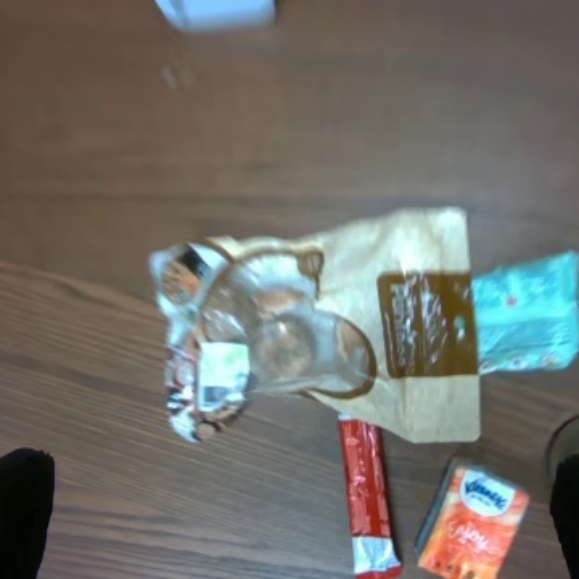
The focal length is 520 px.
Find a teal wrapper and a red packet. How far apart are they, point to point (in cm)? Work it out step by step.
Teal wrapper: pixel (526, 295), depth ≈ 34.1 cm
Red packet: pixel (362, 492), depth ≈ 36.7 cm
Gap in the image plane ≈ 17.5 cm
Depth gap = 36.7 − 34.1 = 2.6 cm
Total distance = √(gap in the image plane² + depth gap²) = √(17.5² + 2.6²) = 17.7 cm
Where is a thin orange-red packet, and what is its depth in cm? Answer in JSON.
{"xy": [476, 513], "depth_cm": 34.2}
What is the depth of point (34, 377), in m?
0.429
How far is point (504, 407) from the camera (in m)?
0.365
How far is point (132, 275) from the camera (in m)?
0.418
